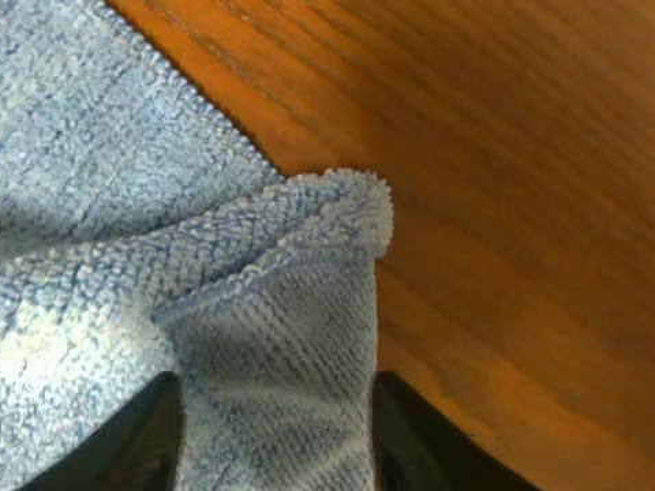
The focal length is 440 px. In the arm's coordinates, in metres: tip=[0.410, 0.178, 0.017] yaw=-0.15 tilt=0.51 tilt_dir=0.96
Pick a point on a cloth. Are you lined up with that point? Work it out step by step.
Cloth: pixel (288, 246)
Going straight down, the gripper lands at: (260, 392)
Offset right in the image ≈ 0.005 m
Offset up in the image ≈ 0.034 m
Image right, in the arm's axes = (cos(yaw), sin(yaw)) = (cos(-0.15), sin(-0.15)) = (0.989, -0.149)
Image up, in the arm's axes = (-sin(yaw), cos(yaw)) = (0.149, 0.989)
Move = offset right * image right + offset up * image up = 0.005 * (0.989, -0.149) + 0.034 * (0.149, 0.989) = (0.010, 0.033) m
Target = tip + move = (0.410, 0.178) + (0.010, 0.033) = (0.420, 0.211) m
Distance to move = sqrt(0.010^2 + 0.033^2) = 0.034 m
Lined up (within 0.02 m)? 0.034 >= 0.02, so no
